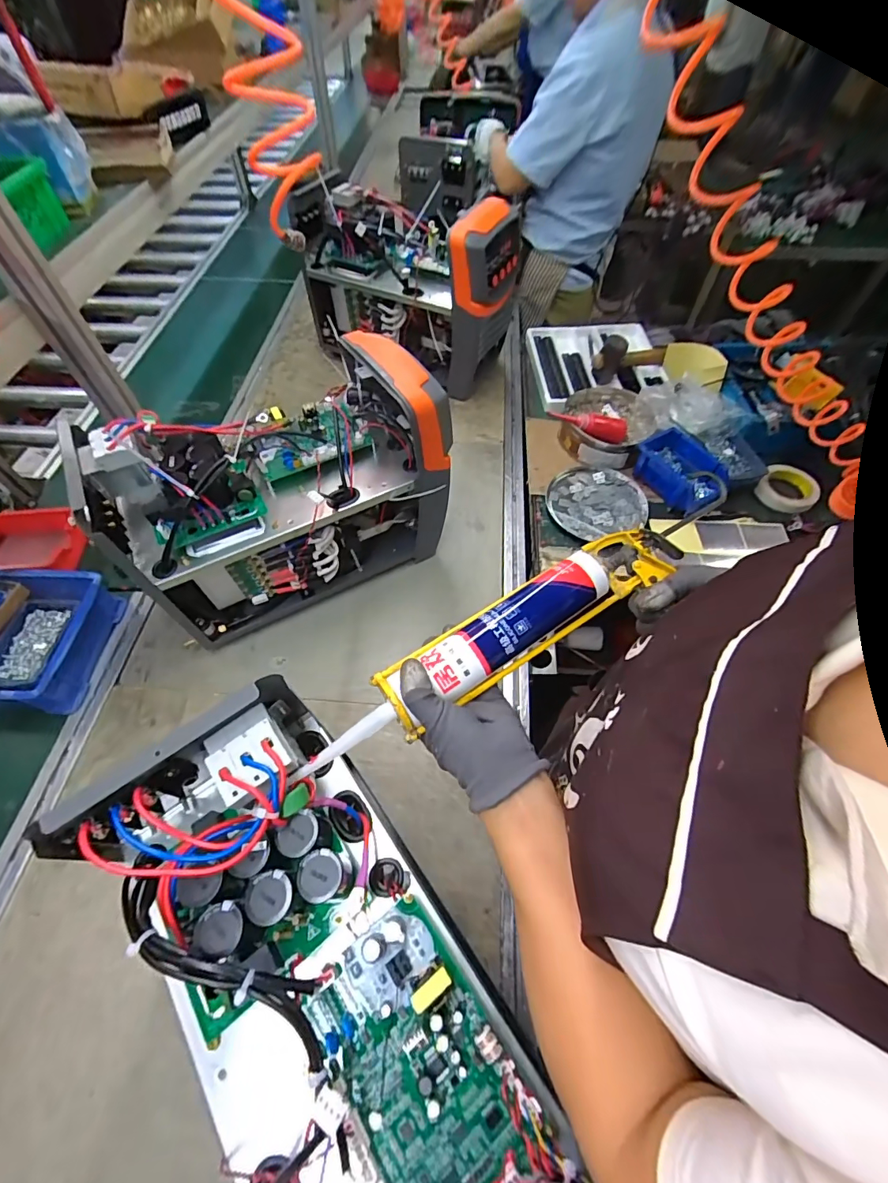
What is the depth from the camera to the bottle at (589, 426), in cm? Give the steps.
Edge pixels: (549, 413), (627, 433)
Real span parallel to the image plane ≈ 16.2 cm
Span in the image = √((627 - 549)² + (433 - 413)²) = 81 px
Focal length ≈ 450 px
Distance from the camera = focal length × real span / span in the image = 450 × 16.2 / 81 = 90.0 cm
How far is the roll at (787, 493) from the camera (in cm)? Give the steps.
Edge pixels: (763, 474), (814, 505)
Real span parallel to the image plane ≈ 11.5 cm
Span in the image = √((814 - 763)² + (505 - 474)²) = 60 px
Distance from the camera = focal length × real span / span in the image = 450 × 11.5 / 60 = 86.2 cm
